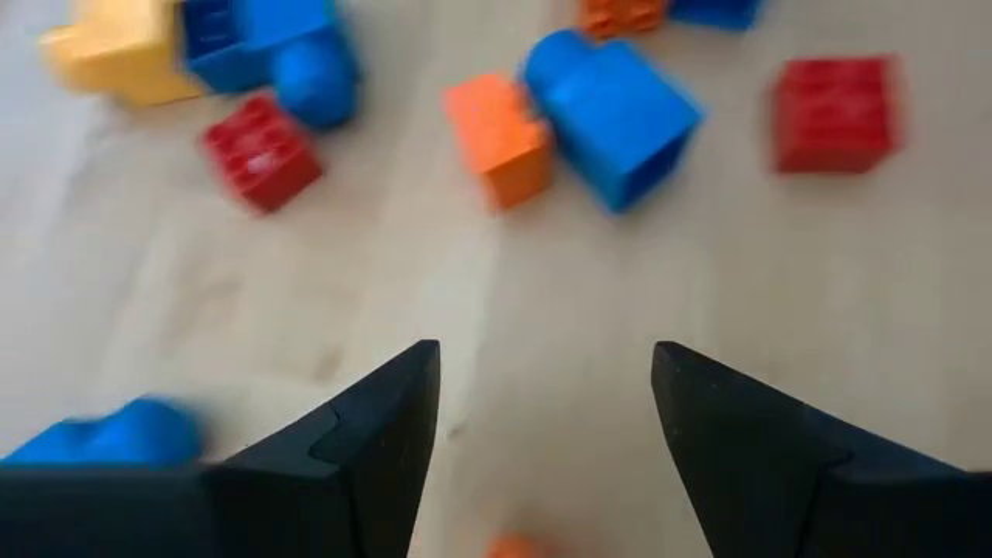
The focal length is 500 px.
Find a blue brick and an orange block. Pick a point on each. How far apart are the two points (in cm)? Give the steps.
Blue brick: at (622, 113), depth ≈ 15.2 cm
Orange block: at (504, 138), depth ≈ 15.5 cm
Gap across the image ≈ 3.6 cm
Depth gap = 15.5 - 15.2 = 0.3 cm
Total distance = √(gap across the image² + depth gap²) = √(3.6² + 0.3²) = 3.6 cm
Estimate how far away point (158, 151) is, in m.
0.209
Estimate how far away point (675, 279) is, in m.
0.167
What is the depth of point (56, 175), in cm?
21.2
